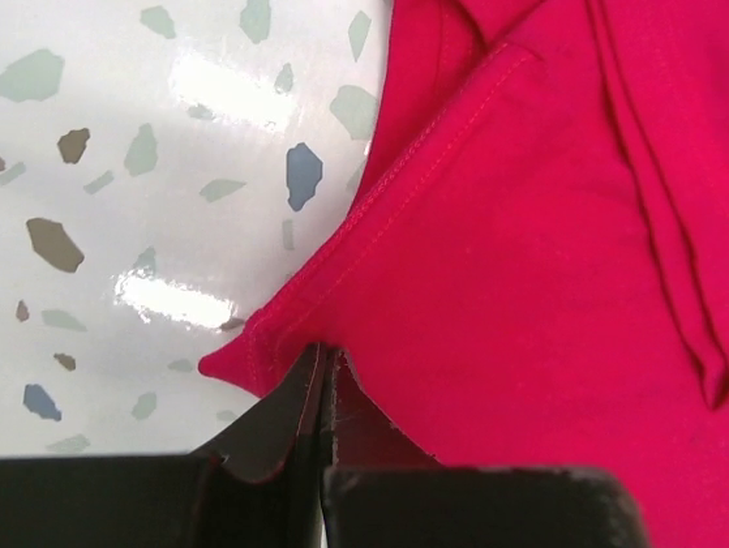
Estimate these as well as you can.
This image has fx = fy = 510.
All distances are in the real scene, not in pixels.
How far is it from the spot at pixel (264, 11) over to the spot at pixel (378, 63)? Tell me briefly.
~1.6in
I'm wondering how far the spot at pixel (423, 429) is from the spot at pixel (22, 386). Tell me briefly.
Roughly 5.5in.
The spot at pixel (264, 11) or the spot at pixel (423, 429): which one is farther away from the camera? Answer in a sentence.
The spot at pixel (423, 429) is more distant.
camera to the spot at pixel (221, 55) distance pls
Answer in a sentence.
The camera is 6.3in from the spot at pixel (221, 55).
What's the z-distance of the spot at pixel (155, 282) from the camera? Tell me briefly.
Around 6.7in.
